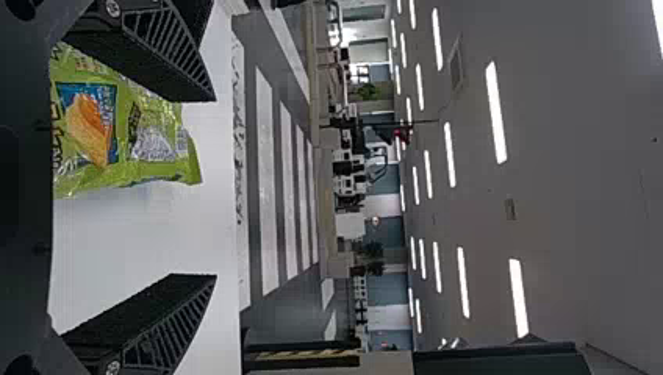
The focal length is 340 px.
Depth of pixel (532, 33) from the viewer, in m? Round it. Somewhere near 3.3 m.
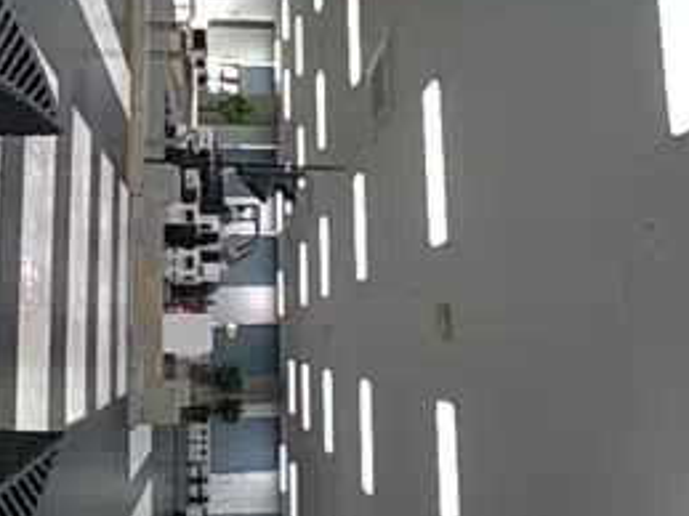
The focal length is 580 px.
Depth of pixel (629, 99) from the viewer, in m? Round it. Somewhere near 2.5 m.
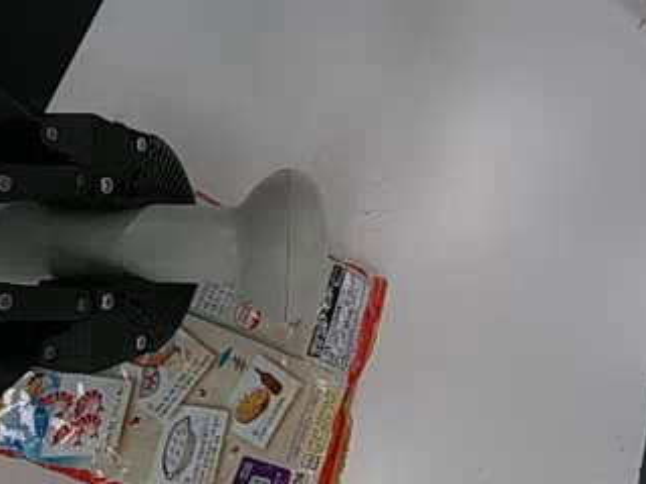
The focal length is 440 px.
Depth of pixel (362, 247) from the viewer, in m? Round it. Somewhere near 0.3 m.
